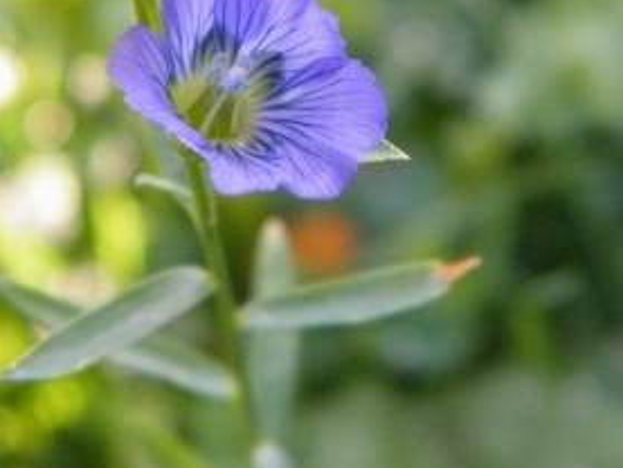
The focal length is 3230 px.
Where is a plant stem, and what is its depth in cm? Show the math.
Location: (221, 284)
Endpoints: (192, 156), (253, 442)
Size in the image = √((253 - 192)² + (442 - 156)²) = 292 px
Actual size ≈ 1.4 cm
Depth = focal length × actual size / size in the image = 3230 × 1.4 / 292 = 15.5 cm
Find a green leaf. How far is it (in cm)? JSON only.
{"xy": [127, 358], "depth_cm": 16.8}
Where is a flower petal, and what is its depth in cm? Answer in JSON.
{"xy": [322, 124], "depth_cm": 15.1}
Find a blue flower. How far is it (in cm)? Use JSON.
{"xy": [253, 75], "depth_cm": 15.7}
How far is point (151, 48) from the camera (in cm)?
14.7
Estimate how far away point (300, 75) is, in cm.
15.5
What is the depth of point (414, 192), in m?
0.23
